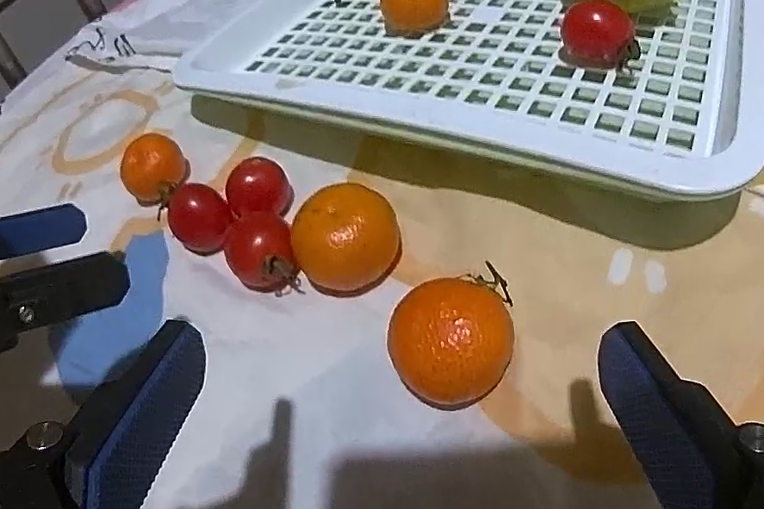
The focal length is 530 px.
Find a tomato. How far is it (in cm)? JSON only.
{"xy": [196, 213], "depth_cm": 22.3}
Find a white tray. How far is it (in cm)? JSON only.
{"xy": [680, 123], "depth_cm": 19.7}
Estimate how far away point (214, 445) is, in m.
0.16
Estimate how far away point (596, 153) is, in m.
0.16
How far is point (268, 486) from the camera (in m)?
0.15
